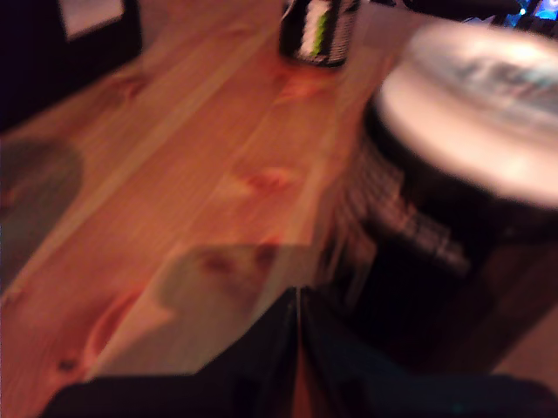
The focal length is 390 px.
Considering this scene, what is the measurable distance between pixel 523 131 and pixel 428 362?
0.200 ft

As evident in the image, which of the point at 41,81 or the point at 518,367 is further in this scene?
the point at 41,81

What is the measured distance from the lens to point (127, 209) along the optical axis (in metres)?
0.20

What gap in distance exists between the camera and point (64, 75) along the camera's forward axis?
26.0 centimetres

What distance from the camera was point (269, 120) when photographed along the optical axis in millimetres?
286

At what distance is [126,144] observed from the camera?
239 mm

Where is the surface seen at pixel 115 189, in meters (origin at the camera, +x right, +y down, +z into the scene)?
(-0.090, -0.013, 0.209)

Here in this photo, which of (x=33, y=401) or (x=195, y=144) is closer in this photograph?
(x=33, y=401)

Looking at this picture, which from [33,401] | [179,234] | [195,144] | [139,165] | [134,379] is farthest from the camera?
[195,144]

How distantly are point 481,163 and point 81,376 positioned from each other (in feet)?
0.46

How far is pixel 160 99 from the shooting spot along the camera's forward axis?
0.938 ft

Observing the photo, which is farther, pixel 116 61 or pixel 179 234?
pixel 116 61

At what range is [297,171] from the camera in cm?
24.5

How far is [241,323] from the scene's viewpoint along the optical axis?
0.16m

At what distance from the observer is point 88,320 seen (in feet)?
0.50

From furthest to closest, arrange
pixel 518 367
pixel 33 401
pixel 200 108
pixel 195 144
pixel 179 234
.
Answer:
pixel 200 108 → pixel 195 144 → pixel 179 234 → pixel 518 367 → pixel 33 401

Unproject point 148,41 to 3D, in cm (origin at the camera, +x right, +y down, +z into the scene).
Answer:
(-12.4, -15.7, 36.1)

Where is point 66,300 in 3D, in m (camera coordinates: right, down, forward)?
(-0.087, 0.035, 0.158)

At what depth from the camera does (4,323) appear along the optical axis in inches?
5.79

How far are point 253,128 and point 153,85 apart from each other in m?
0.09

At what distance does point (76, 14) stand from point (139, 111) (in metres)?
0.07

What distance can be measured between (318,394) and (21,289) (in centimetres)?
13.1

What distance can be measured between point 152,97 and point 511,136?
0.874 ft
